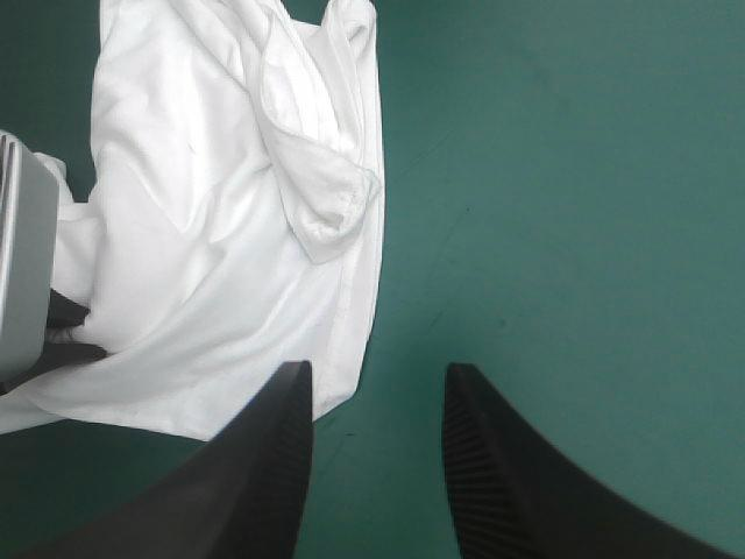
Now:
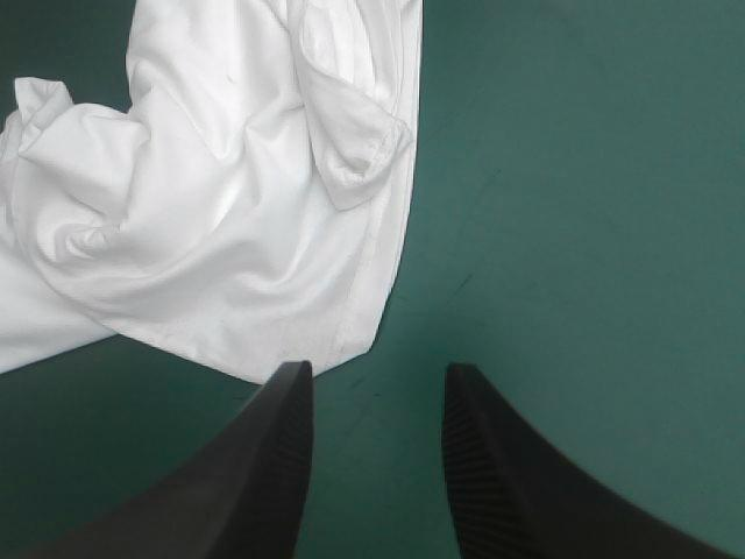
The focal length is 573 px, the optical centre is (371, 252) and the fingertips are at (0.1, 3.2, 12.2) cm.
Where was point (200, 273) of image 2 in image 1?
[171, 346]
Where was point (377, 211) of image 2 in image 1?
[351, 260]
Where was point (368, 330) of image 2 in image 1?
[349, 382]
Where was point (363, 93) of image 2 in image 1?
[329, 147]
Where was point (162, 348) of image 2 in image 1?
[131, 426]
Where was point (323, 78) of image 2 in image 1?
[288, 137]
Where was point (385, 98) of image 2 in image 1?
[351, 149]
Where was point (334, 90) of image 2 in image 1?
[300, 147]
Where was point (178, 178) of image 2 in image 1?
[142, 255]
